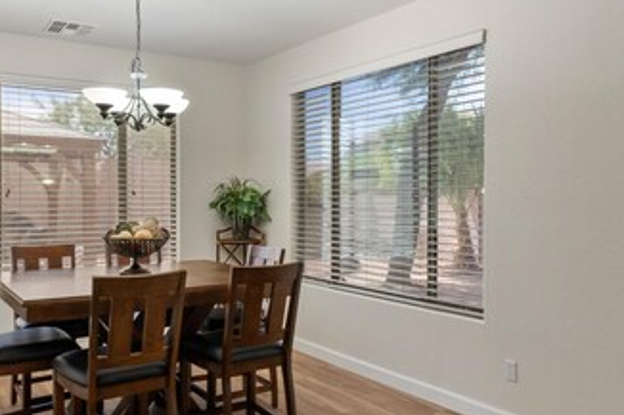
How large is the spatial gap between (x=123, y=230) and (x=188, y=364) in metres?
0.84

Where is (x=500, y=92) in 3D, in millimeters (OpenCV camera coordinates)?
(1063, -643, 3574)

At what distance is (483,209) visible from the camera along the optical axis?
3.67 m

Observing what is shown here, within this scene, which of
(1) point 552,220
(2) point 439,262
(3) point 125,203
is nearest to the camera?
(1) point 552,220

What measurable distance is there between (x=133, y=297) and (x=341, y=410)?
1865mm

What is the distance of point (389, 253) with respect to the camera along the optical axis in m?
4.35

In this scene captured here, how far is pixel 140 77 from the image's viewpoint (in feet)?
12.0

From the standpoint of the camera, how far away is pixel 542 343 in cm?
330

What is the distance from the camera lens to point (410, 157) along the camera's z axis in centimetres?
423

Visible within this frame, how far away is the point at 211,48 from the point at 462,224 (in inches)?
106

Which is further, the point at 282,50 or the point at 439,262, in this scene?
the point at 282,50

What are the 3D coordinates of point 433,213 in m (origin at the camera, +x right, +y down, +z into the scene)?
(0.79, 0.05, 4.04)

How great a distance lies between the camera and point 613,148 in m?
3.03

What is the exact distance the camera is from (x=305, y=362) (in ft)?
15.7

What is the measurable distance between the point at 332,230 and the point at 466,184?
4.46ft

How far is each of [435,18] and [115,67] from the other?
8.79ft

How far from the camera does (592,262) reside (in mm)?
3096

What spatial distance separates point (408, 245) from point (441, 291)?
1.37ft

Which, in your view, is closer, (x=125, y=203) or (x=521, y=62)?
(x=521, y=62)

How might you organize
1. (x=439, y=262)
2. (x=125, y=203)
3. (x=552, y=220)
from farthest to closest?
(x=125, y=203), (x=439, y=262), (x=552, y=220)

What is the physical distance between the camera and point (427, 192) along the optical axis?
4.09 m

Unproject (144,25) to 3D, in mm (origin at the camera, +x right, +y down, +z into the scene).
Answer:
(-1256, -1345, 4507)
